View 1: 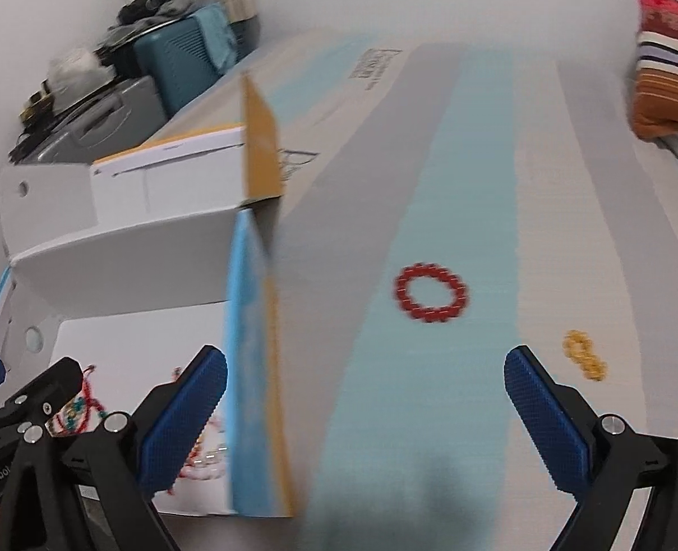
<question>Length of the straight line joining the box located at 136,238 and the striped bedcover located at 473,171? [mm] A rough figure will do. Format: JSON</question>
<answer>{"estimate_mm": 470}</answer>
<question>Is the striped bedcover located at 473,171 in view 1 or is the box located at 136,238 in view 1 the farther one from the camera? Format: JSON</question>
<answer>{"estimate": "striped bedcover"}</answer>
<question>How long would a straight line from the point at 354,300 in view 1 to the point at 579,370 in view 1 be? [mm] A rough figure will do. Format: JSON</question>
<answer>{"estimate_mm": 239}</answer>
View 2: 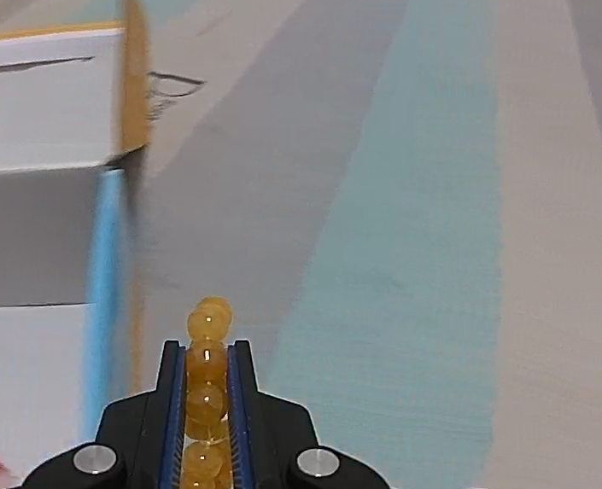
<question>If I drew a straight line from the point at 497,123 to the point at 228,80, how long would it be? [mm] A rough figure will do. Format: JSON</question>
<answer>{"estimate_mm": 308}</answer>
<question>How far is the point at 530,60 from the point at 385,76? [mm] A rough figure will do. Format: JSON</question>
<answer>{"estimate_mm": 254}</answer>
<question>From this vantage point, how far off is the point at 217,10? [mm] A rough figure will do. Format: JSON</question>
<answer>{"estimate_mm": 701}</answer>
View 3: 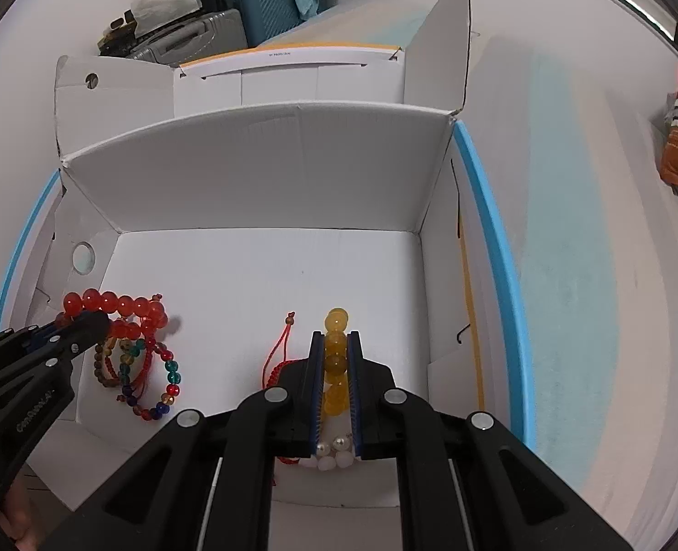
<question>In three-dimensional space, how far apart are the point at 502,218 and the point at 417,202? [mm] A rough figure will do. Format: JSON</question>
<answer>{"estimate_mm": 119}</answer>
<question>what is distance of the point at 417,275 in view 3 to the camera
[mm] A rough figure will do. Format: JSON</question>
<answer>{"estimate_mm": 223}</answer>
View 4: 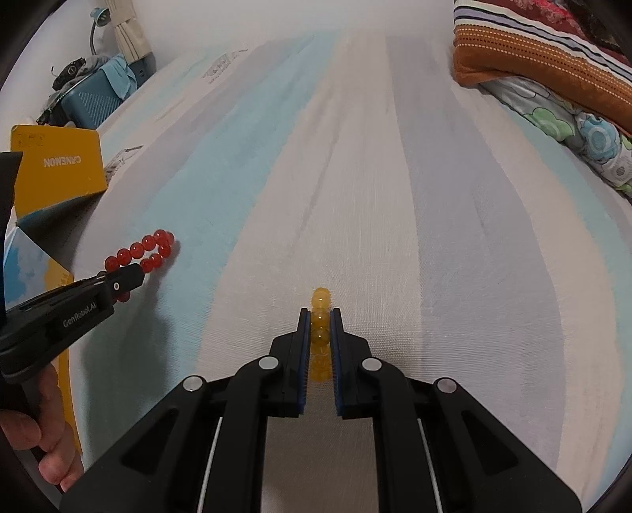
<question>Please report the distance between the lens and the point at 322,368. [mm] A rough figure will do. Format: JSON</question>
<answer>{"estimate_mm": 113}</answer>
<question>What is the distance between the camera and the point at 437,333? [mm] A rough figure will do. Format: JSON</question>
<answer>{"estimate_mm": 150}</answer>
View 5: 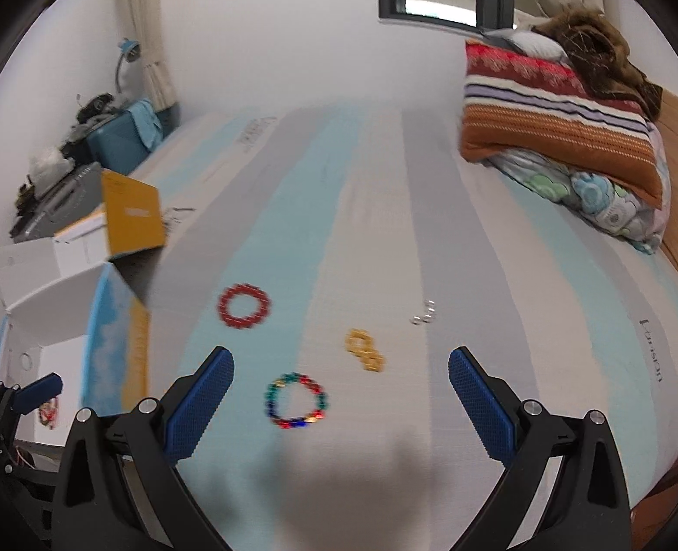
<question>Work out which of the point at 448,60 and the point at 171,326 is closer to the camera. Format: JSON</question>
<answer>{"estimate": "point at 171,326"}</answer>
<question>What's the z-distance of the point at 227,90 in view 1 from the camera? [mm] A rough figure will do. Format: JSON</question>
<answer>{"estimate_mm": 813}</answer>
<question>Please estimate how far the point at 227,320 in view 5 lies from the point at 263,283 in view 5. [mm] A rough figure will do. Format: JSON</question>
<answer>{"estimate_mm": 79}</answer>
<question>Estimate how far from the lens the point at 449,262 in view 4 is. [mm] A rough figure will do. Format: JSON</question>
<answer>{"estimate_mm": 179}</answer>
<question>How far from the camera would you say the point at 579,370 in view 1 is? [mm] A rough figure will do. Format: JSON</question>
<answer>{"estimate_mm": 262}</answer>
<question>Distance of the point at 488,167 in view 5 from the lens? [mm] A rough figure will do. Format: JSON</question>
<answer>{"estimate_mm": 675}</answer>
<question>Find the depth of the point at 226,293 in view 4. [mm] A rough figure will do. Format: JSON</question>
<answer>{"estimate_mm": 177}</answer>
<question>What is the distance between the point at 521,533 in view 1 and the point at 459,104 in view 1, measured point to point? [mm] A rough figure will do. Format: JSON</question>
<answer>{"estimate_mm": 759}</answer>
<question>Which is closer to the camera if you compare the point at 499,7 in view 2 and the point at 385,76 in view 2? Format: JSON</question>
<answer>{"estimate": "point at 385,76 in view 2"}</answer>
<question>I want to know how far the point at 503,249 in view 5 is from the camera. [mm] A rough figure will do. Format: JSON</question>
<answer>{"estimate_mm": 424}</answer>
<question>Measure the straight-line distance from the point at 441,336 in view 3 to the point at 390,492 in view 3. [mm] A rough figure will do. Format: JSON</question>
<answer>{"estimate_mm": 116}</answer>
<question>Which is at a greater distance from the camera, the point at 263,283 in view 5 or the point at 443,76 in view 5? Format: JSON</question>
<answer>{"estimate": "point at 443,76 in view 5"}</answer>
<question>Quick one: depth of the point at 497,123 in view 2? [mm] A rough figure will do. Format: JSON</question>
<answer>{"estimate_mm": 558}</answer>
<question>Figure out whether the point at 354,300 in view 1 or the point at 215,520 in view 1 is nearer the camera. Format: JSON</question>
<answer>{"estimate": "point at 215,520 in view 1"}</answer>
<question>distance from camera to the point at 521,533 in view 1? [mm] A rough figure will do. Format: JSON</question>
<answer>{"estimate_mm": 186}</answer>
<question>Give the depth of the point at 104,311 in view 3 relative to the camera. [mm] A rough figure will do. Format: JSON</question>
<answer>{"estimate_mm": 130}</answer>
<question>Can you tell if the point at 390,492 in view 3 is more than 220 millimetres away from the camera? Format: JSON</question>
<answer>{"estimate": false}</answer>
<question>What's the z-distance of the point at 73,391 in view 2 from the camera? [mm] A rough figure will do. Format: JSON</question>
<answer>{"estimate_mm": 294}</answer>
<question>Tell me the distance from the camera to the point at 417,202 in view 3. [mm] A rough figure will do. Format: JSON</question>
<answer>{"estimate_mm": 208}</answer>
